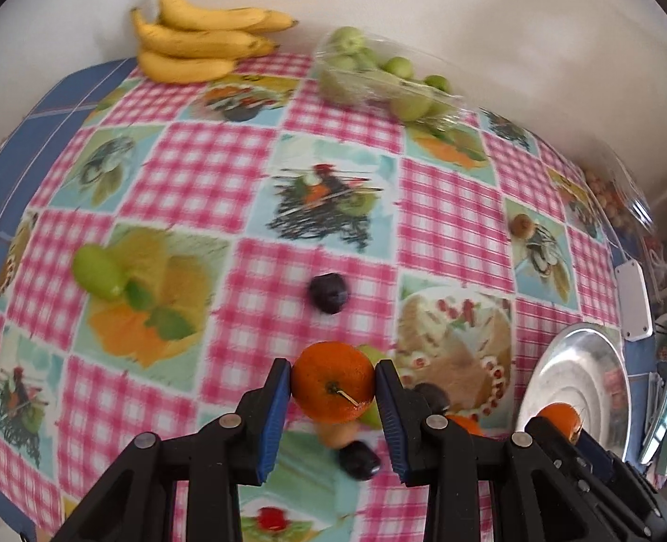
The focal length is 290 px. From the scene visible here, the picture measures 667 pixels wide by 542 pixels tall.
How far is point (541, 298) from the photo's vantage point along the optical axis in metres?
0.238

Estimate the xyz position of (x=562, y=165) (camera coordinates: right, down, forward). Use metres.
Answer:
(0.389, -0.188, 0.356)

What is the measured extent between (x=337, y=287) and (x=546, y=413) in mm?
159

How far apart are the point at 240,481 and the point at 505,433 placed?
0.733 ft

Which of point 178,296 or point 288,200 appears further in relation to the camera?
point 288,200

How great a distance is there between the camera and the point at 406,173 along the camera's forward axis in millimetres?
264

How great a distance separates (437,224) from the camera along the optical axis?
0.248 metres

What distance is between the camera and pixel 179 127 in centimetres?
24.8

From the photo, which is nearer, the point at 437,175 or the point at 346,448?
the point at 346,448

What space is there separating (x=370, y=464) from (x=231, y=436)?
11.7 centimetres

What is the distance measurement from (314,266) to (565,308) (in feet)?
0.899

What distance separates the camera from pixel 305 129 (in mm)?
266

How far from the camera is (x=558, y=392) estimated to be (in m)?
0.202

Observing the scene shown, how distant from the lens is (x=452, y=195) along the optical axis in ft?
0.868

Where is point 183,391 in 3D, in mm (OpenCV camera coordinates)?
(-101, 79, 162)

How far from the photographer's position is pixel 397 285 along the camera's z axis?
21.7 cm

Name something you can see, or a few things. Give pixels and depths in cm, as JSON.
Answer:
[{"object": "orange", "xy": [333, 381], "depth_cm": 10.5}]

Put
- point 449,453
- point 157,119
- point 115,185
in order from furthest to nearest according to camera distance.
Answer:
point 157,119 > point 115,185 > point 449,453
